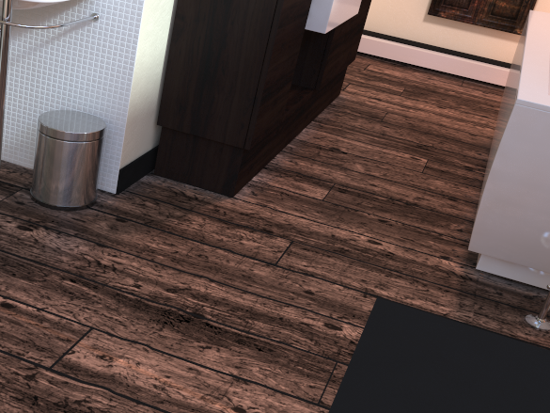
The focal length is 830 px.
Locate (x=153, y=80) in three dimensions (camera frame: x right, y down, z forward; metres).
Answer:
(-0.42, -0.44, 2.88)

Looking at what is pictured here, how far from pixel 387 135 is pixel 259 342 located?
2120 millimetres

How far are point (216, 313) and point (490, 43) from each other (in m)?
4.01

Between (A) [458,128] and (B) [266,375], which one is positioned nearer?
(B) [266,375]

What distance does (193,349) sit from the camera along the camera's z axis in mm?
2119

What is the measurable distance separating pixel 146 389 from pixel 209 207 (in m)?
1.09

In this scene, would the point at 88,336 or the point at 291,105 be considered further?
the point at 291,105

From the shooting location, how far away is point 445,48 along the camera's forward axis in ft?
19.0

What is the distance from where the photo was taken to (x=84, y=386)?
1.90 m

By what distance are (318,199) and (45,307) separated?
1.32 meters

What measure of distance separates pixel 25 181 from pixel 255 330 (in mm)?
1083

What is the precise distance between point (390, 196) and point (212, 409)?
1.65 metres

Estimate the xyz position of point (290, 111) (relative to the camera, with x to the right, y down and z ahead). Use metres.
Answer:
(0.07, -0.40, 3.53)

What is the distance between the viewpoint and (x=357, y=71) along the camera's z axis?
207 inches

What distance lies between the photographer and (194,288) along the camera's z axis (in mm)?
2397

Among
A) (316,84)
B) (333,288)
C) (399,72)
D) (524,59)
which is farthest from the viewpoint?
(399,72)

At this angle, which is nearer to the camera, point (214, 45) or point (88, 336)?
point (88, 336)

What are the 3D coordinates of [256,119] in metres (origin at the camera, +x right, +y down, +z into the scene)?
(-0.07, -0.30, 2.89)

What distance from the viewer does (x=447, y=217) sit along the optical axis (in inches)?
129

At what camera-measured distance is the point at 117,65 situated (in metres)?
2.69

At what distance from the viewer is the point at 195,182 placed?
10.1ft

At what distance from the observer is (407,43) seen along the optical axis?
225 inches

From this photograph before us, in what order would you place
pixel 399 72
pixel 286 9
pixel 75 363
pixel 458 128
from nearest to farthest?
pixel 75 363
pixel 286 9
pixel 458 128
pixel 399 72
